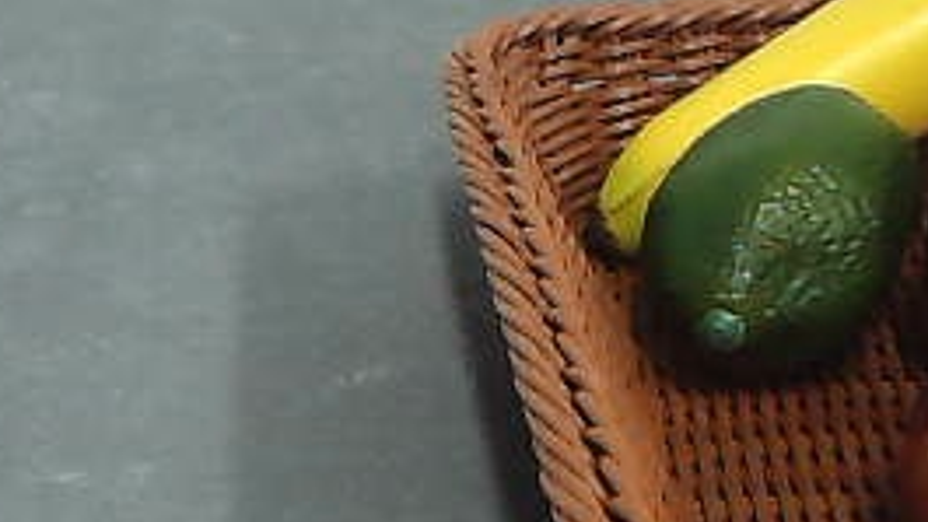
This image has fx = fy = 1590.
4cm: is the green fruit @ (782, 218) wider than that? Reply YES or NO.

YES

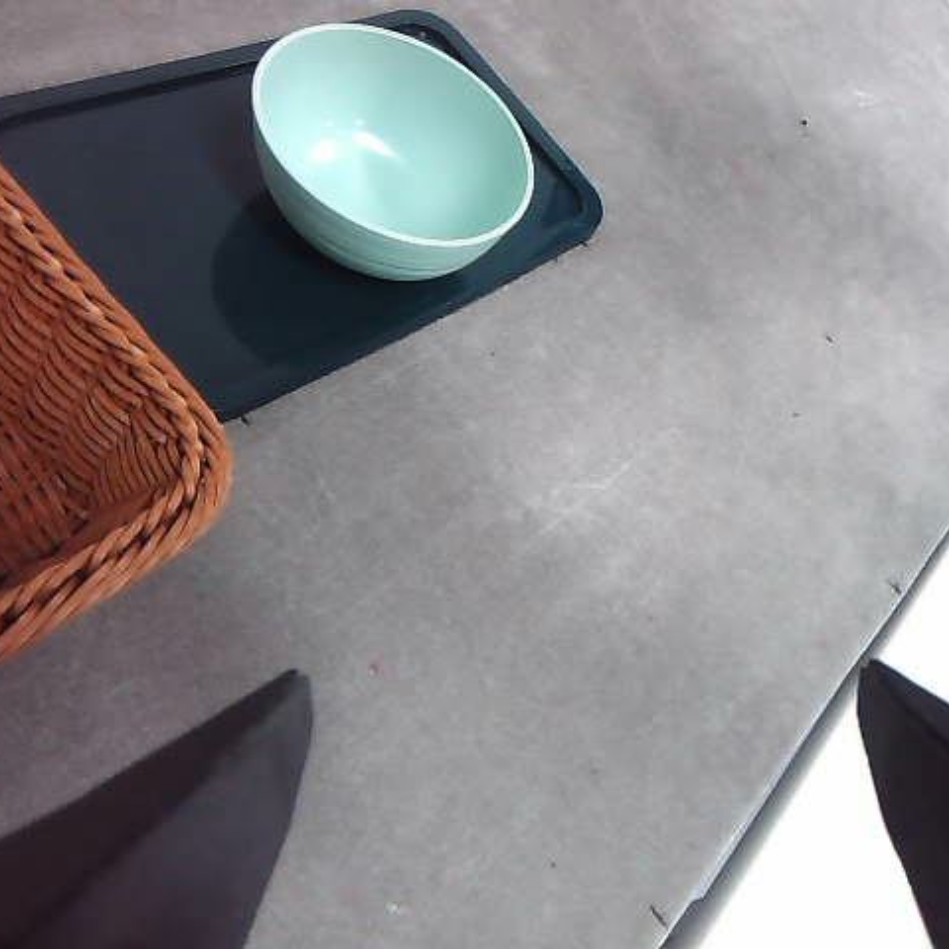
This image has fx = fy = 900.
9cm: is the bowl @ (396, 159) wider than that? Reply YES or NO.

YES

